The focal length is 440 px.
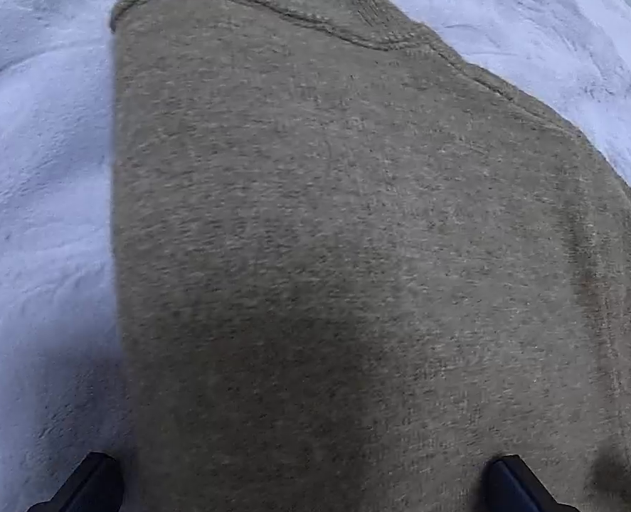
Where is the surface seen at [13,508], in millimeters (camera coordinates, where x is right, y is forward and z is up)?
(-82, 83, -64)

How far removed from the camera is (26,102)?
0.104 meters

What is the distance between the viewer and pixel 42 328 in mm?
99

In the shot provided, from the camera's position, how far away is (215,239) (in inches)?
3.80

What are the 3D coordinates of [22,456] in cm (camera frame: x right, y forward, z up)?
(-7.8, 8.9, -5.0)

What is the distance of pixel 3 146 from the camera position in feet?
0.332

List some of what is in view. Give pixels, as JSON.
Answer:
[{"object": "brown sweater", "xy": [369, 286]}, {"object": "ribbed hem", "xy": [370, 8]}]

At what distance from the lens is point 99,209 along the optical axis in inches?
4.40

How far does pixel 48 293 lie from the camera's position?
0.333 feet

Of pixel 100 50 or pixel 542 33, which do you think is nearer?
pixel 100 50

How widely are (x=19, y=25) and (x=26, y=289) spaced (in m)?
0.088

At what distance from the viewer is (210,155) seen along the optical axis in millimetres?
101

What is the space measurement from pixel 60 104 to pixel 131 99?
29mm

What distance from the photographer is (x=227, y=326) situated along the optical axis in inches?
3.66

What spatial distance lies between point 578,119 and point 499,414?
7.32 inches

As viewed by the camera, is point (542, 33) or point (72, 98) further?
point (542, 33)

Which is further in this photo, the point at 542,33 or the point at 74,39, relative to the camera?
the point at 542,33
